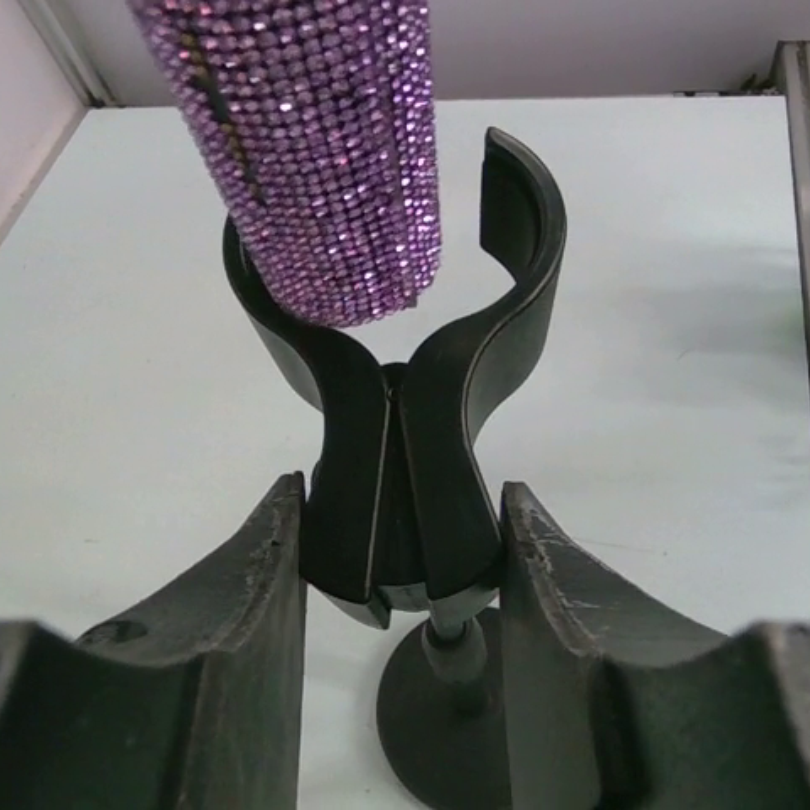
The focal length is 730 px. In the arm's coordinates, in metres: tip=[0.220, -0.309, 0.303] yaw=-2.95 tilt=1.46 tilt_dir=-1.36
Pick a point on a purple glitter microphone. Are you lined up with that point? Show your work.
Purple glitter microphone: pixel (299, 75)
Going straight down, the gripper lands at: (414, 498)
Gap right in the image ≈ 0.001 m
Gap up in the image ≈ 0.020 m
Image right, in the arm's axes = (cos(yaw), sin(yaw)) = (cos(-2.95), sin(-2.95)) = (-0.982, -0.190)
Image up, in the arm's axes = (-sin(yaw), cos(yaw)) = (0.190, -0.982)
Move = gap right · image right + gap up · image up = 0.001 · (-0.982, -0.190) + 0.020 · (0.190, -0.982) = (0.003, -0.020) m
Goal = tip + move = (0.220, -0.309) + (0.003, -0.020) = (0.223, -0.329) m
Distance to move = √(0.003² + (-0.020)²) = 0.02022 m
Lined up (within 0.02 m)? 0.02022 ≥ 0.02, so no
